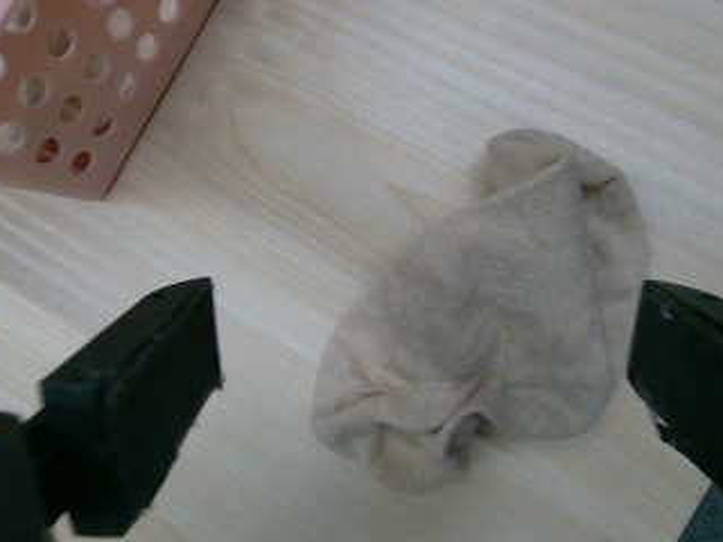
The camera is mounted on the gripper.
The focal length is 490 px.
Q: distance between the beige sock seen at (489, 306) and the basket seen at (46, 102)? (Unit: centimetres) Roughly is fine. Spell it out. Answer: Fourteen centimetres.
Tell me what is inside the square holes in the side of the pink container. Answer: The holes are round, not square.
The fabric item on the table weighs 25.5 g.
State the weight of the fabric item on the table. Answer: The fabric item weighs 25.5 g.
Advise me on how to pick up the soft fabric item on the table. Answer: Pinch a raised fold of the fabric between the fingers and lift it gently.
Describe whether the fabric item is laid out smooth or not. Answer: Crumpled and wrinkled
